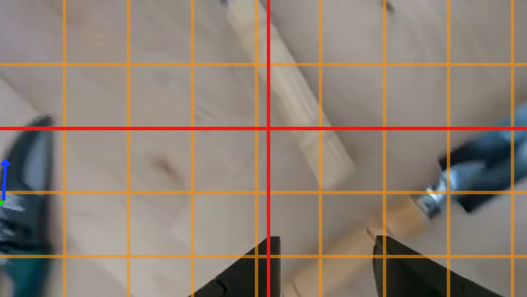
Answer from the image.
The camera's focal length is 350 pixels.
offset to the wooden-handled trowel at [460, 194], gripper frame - 6.4 cm to the right, then 0.1 cm up, then 4.5 cm forward.
